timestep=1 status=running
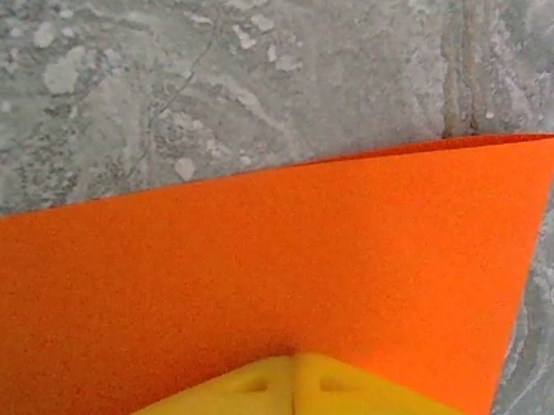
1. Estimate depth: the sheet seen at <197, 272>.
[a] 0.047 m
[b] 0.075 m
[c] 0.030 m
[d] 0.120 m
b
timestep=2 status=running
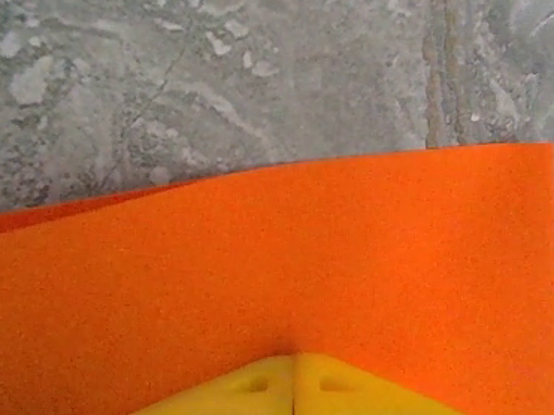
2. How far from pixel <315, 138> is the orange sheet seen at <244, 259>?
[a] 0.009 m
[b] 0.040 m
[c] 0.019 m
c
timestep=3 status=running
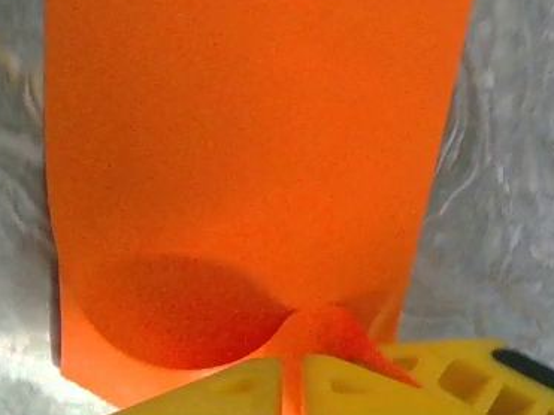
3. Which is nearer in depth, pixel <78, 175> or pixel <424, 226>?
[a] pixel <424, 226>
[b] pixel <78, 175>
b
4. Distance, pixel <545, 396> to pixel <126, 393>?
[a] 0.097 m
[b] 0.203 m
a
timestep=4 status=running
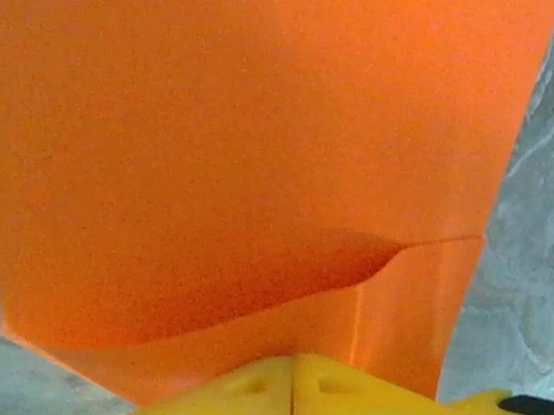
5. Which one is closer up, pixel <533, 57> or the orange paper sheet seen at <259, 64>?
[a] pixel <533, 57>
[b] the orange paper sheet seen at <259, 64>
b
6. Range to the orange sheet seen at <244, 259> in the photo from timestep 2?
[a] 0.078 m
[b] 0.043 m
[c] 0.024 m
a
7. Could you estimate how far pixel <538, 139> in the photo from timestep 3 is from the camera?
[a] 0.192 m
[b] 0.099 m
a
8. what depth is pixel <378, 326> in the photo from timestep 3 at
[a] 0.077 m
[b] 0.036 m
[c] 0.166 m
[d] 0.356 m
c
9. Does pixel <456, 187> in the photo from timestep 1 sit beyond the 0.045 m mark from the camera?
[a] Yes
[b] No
a
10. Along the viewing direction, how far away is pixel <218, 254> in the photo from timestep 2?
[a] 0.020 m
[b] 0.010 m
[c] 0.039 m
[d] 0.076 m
d
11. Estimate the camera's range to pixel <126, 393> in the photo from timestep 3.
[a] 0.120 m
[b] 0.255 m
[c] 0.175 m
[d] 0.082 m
a
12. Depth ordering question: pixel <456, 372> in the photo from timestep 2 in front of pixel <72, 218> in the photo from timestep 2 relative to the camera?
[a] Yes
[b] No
b
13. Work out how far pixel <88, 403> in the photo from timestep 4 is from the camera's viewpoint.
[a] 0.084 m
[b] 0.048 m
a
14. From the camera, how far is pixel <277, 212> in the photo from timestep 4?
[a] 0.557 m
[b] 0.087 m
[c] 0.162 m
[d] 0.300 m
b
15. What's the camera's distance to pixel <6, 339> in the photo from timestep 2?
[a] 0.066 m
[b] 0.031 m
a
